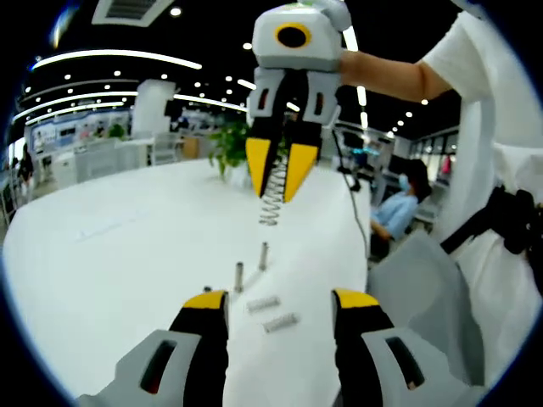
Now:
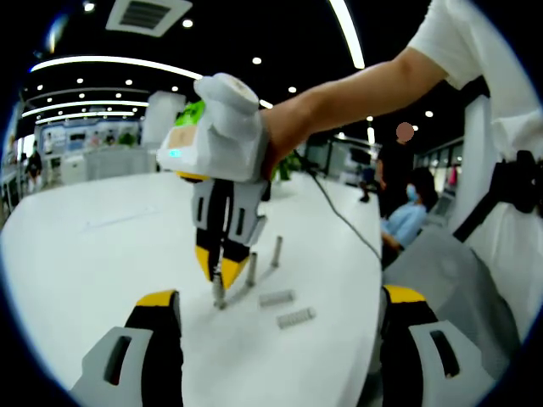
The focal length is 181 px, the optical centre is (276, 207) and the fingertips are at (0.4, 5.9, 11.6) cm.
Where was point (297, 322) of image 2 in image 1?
[282, 327]
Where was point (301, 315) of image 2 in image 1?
[286, 320]
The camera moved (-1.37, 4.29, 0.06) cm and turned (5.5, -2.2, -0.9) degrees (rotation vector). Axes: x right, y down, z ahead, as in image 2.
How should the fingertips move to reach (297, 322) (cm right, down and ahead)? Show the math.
Same point in image 1: (282, 327)
Lens distortion: too large to triangulate
Depth: about 20.1 cm
Right of the camera: about 2.6 cm
Down from the camera: about 15.0 cm
Offset = (right, down, depth) - fingertips = (2.6, 15.0, 20.1) - (0.4, 5.9, 11.6) = (2.2, 9.1, 8.5) cm
Would the fingertips close on that exact spot? no
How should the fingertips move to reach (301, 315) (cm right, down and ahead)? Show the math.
Same point in image 1: (286, 320)
Lens distortion: too large to triangulate
Depth: about 21.4 cm
Right of the camera: about 3.4 cm
Down from the camera: about 14.8 cm
Offset = (right, down, depth) - fingertips = (3.4, 14.8, 21.4) - (0.4, 5.9, 11.6) = (3.0, 8.9, 9.8) cm
Would the fingertips close on that exact spot? no
